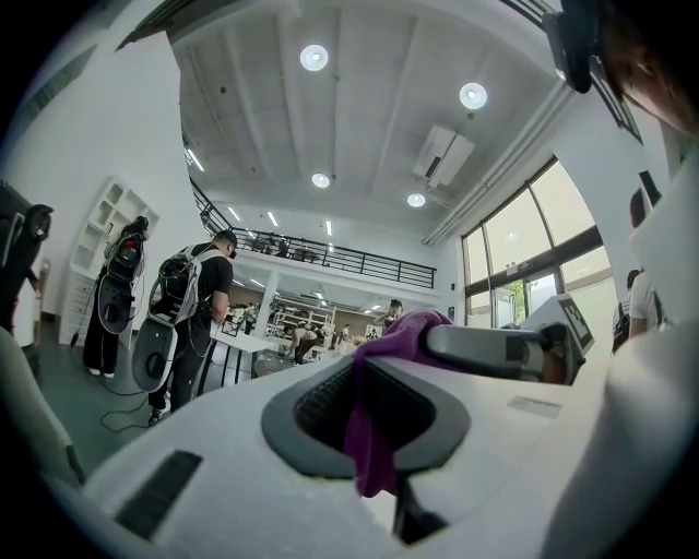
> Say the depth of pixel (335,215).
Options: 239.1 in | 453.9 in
239.1 in
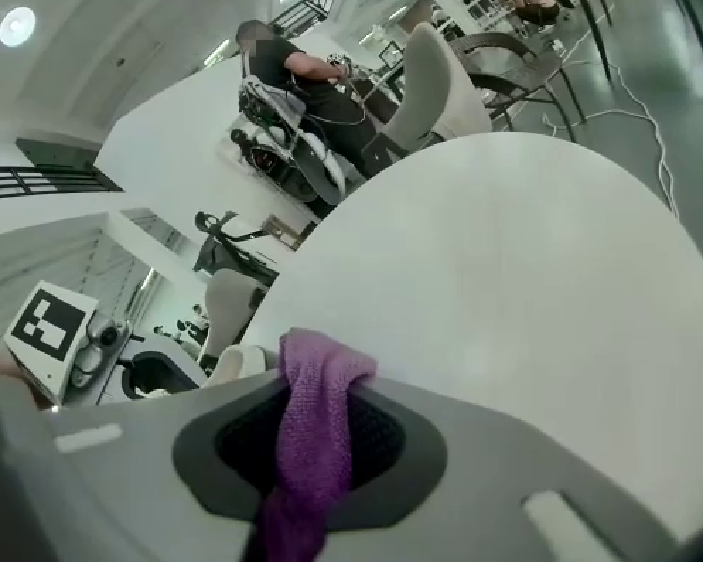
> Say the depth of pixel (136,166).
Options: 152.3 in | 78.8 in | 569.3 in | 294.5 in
78.8 in
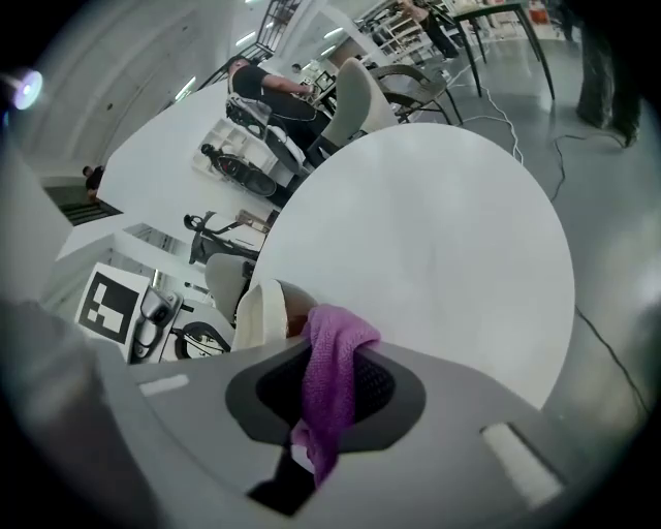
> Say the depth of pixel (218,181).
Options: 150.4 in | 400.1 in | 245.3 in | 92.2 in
92.2 in
